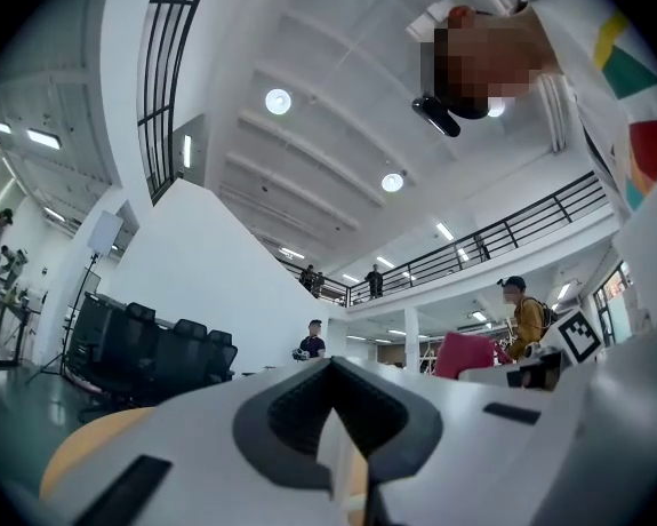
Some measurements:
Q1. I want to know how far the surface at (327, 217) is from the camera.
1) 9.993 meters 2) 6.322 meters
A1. 2

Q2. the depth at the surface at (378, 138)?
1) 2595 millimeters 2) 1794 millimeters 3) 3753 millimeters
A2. 3

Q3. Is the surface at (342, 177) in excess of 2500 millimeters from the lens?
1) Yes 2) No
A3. 1

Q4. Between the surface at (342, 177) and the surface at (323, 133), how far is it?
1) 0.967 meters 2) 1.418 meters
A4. 2

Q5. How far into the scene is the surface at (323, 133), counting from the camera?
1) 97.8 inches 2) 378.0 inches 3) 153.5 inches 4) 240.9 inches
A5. 3

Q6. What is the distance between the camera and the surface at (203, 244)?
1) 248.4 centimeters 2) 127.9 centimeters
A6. 1

